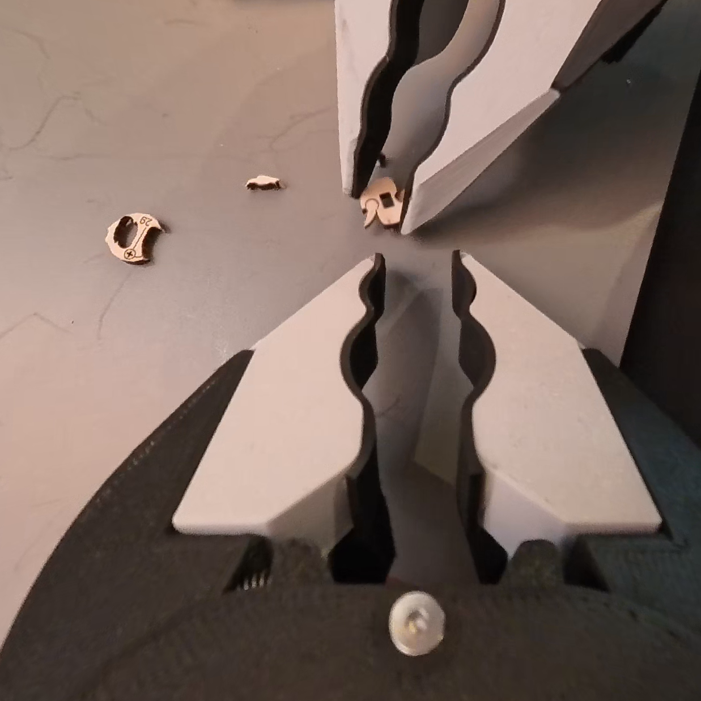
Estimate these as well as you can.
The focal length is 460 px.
Could you estimate how far the point at <287, 39> is from the camera, in mm? Answer: The depth is 178 mm.
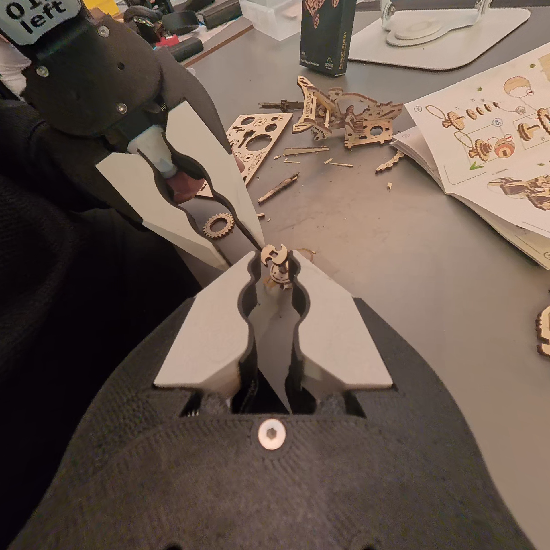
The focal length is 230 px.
Could you estimate how far the point at <90, 76> is from the camera, in mm? Answer: The depth is 131 mm.
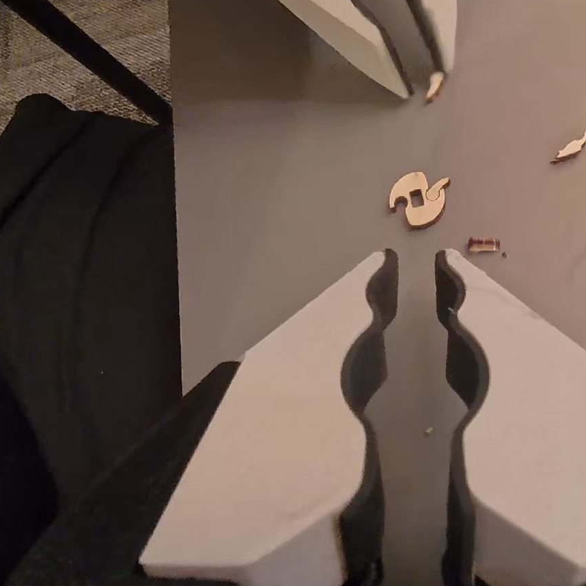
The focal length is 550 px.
Could you estimate how far the point at <177, 553> is from the camera, in mm? Answer: The depth is 68 mm.
